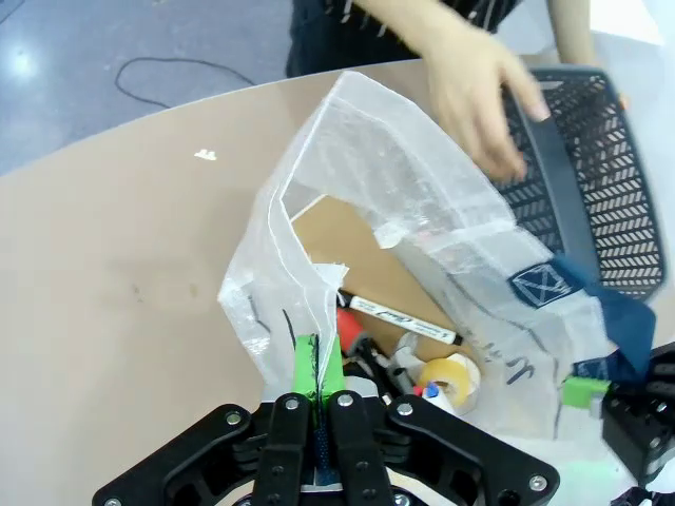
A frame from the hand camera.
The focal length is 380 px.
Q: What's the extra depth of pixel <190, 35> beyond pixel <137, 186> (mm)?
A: Estimated 887 mm.
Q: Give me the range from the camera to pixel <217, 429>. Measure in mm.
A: The depth is 93 mm.
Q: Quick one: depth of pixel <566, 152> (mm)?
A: The camera is 481 mm from pixel <566, 152>.
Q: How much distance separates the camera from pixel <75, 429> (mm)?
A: Depth: 304 mm.
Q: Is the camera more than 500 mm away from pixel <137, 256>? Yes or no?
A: No.
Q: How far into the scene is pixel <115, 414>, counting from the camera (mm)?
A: About 319 mm from the camera.
